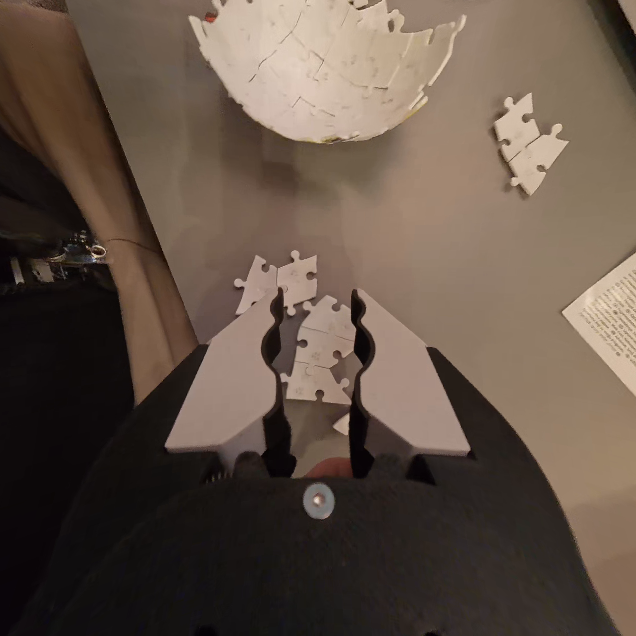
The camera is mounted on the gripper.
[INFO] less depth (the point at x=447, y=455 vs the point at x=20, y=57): The point at x=447, y=455.
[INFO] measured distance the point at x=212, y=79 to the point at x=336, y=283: 16.6 cm.
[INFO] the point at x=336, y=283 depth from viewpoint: 17.6 cm.
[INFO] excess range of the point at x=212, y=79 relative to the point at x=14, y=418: 5.7 cm.
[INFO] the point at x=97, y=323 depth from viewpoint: 16.6 cm.
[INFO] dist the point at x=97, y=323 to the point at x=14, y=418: 6.0 cm.
